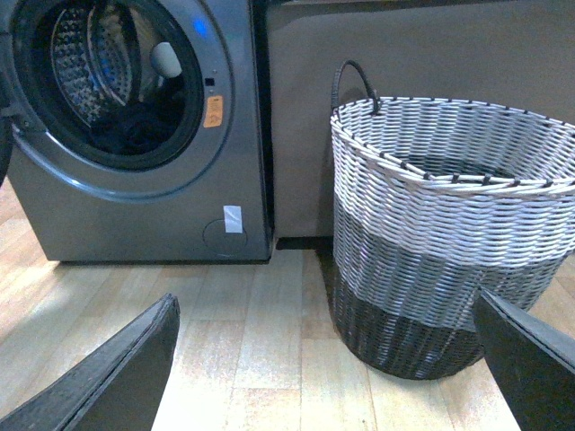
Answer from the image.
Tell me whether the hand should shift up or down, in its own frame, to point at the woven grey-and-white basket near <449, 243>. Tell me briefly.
Shift down.

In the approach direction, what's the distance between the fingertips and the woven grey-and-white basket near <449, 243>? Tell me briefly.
Around 31.1 centimetres to go.

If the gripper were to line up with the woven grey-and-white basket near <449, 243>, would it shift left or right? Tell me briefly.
Right, no doubt.

